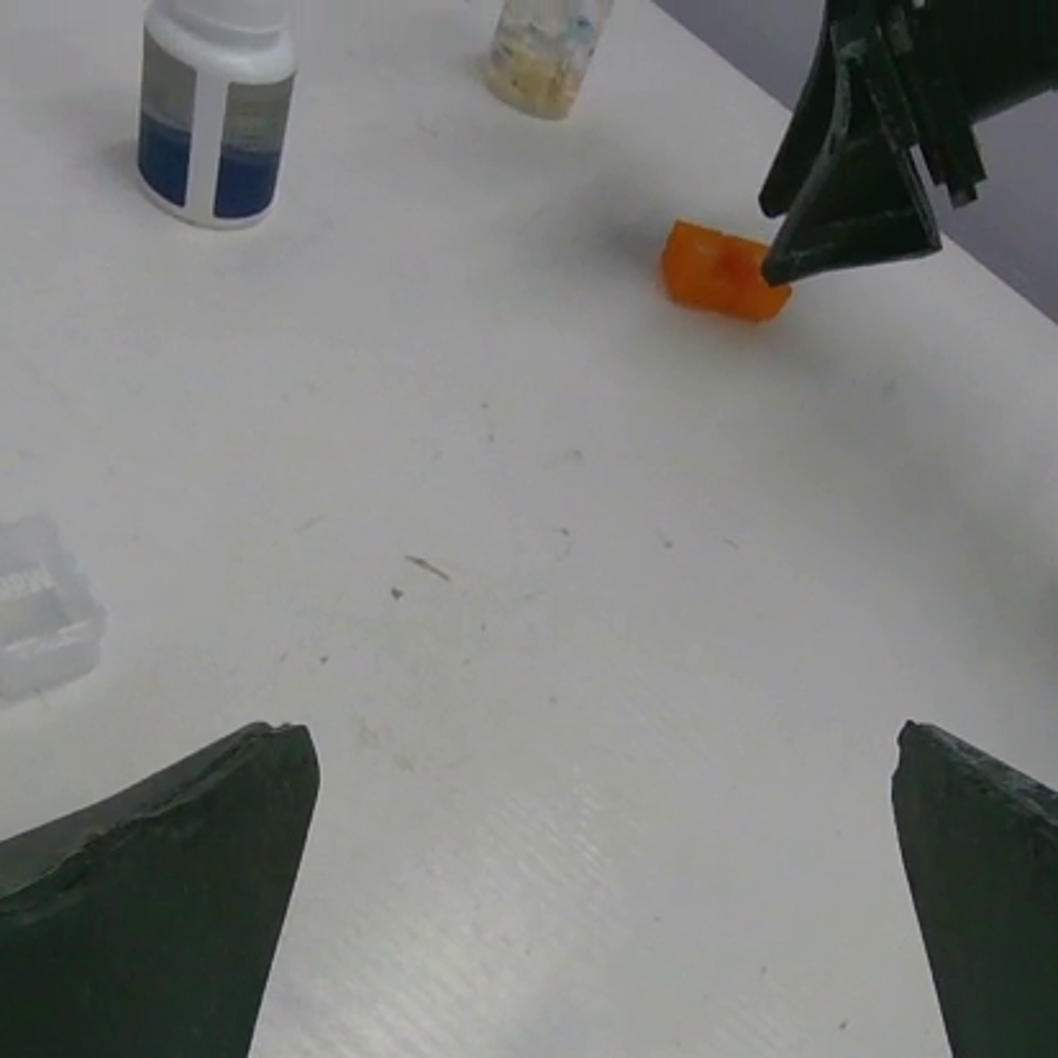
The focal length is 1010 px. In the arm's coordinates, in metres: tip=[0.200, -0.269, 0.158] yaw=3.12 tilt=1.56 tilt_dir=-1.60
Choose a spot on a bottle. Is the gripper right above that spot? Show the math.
Bottle: pixel (221, 62)
Where the gripper would land: (383, 1021)
Gap right in the image ≈ -0.115 m
Gap up in the image ≈ 0.276 m
Image right, in the arm's axes = (cos(yaw), sin(yaw)) = (cos(3.12), sin(3.12)) = (-1.000, 0.022)
Image up, in the arm's axes = (-sin(yaw), cos(yaw)) = (-0.022, -1.000)
Move = gap right · image right + gap up · image up = -0.115 · (-1.000, 0.022) + 0.276 · (-0.022, -1.000) = (0.109, -0.279) m
Goal = tip + move = (0.200, -0.269) + (0.109, -0.279) = (0.309, -0.548) m
Distance to move = √(0.109² + (-0.279)²) = 0.300 m
Lined up (within 0.02 m)? 0.300 ≥ 0.02, so no
